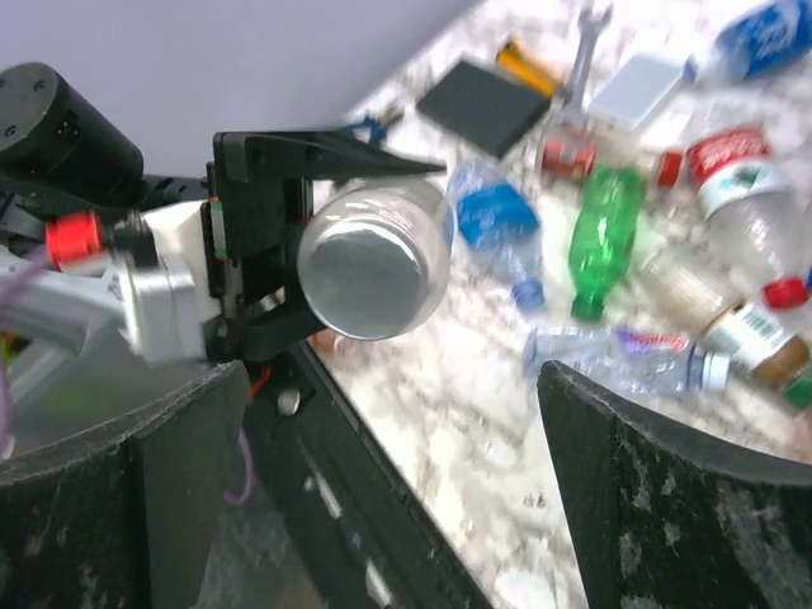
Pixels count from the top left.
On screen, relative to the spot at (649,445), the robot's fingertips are higher.
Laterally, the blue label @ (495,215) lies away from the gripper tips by 4.0 inches right.
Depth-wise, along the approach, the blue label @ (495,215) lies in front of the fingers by 14.0 inches.
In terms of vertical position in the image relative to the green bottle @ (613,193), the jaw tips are further down.
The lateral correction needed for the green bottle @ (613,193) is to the right.
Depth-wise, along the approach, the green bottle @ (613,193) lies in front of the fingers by 12.7 inches.
